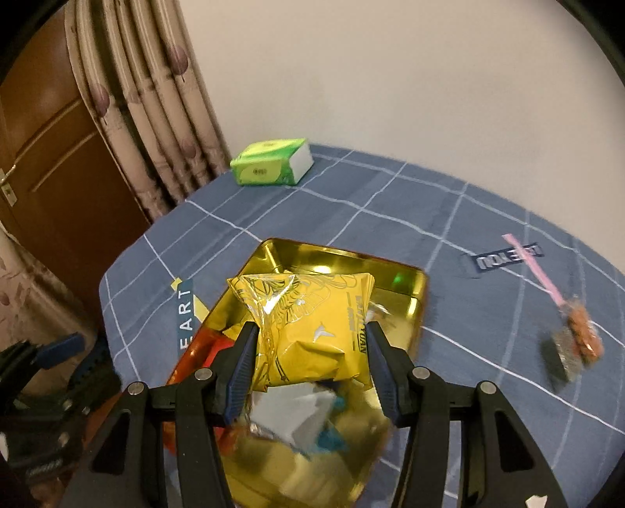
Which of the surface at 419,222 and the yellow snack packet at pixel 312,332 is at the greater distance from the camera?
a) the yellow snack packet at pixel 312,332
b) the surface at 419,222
b
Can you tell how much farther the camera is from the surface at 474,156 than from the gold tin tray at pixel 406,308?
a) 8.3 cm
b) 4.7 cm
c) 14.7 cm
a
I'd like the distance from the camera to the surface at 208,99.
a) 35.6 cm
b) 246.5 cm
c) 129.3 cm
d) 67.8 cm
d
